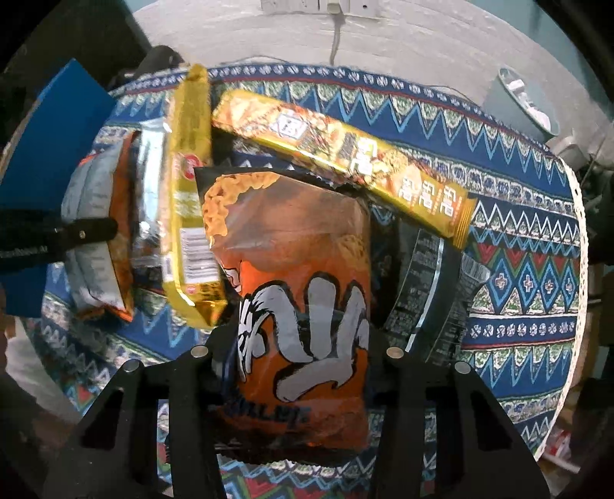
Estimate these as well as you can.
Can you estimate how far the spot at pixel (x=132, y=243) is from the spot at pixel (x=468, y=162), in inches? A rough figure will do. It comes to 11 in.
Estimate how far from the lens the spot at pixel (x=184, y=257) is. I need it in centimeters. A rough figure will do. 13 cm.
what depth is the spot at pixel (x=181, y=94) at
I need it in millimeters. I'd estimate 145 mm.
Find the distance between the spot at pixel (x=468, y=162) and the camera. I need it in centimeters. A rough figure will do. It's 16 cm away.
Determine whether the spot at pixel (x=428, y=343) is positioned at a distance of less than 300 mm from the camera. yes
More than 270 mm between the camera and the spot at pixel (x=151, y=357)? no
